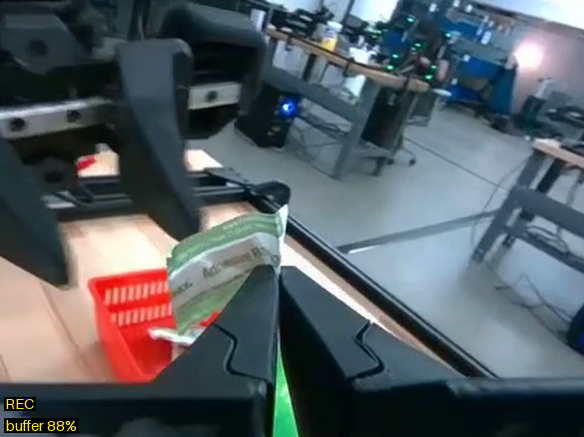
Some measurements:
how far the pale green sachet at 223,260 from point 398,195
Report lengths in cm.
374 centimetres
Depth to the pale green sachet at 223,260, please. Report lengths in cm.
10 centimetres
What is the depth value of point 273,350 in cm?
7 centimetres
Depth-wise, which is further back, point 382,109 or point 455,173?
point 455,173
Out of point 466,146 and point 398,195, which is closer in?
point 398,195
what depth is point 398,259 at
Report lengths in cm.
275 centimetres
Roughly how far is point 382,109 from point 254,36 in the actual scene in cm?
367 centimetres
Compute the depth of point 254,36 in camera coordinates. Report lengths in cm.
19 centimetres
